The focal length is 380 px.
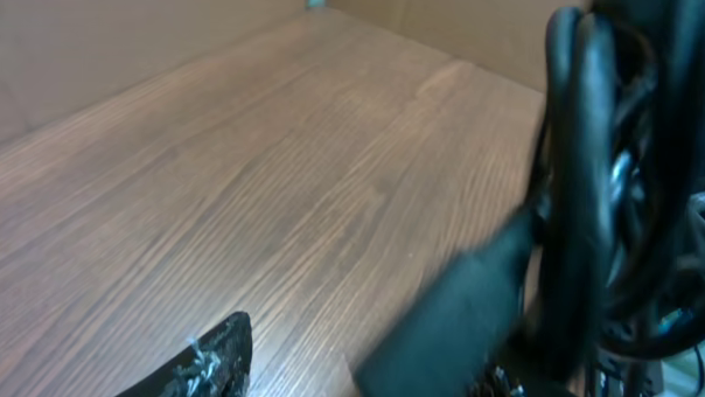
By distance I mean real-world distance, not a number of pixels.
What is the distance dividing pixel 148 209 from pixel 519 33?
31.59 inches

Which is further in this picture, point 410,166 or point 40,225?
point 410,166

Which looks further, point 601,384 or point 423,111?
point 423,111

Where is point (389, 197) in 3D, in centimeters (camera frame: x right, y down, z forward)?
(5.3, -0.1, 54.2)

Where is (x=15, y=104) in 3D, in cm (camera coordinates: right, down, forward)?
(-42.4, -11.8, 48.3)

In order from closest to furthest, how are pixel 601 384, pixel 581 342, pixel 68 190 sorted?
pixel 581 342 < pixel 601 384 < pixel 68 190

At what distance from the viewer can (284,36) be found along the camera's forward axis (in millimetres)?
833

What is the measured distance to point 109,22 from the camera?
0.540 metres

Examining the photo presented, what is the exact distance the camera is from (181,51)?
67.1cm

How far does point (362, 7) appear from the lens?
958 millimetres

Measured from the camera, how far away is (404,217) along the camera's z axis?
52.2 centimetres

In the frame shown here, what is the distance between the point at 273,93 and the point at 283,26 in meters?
0.288

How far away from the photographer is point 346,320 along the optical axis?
15.92 inches

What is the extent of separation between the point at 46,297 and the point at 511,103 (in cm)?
82.9

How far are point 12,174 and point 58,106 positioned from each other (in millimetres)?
120

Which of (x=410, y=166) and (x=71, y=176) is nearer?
(x=71, y=176)

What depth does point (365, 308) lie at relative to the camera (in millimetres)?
418

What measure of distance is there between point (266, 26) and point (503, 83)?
1.814 feet

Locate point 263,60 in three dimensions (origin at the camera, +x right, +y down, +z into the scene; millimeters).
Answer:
(-175, -271, 745)

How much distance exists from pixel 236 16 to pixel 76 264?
1.833 ft

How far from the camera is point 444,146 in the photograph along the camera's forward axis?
65.3 centimetres

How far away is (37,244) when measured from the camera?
0.404 metres

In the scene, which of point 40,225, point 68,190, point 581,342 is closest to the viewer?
point 581,342
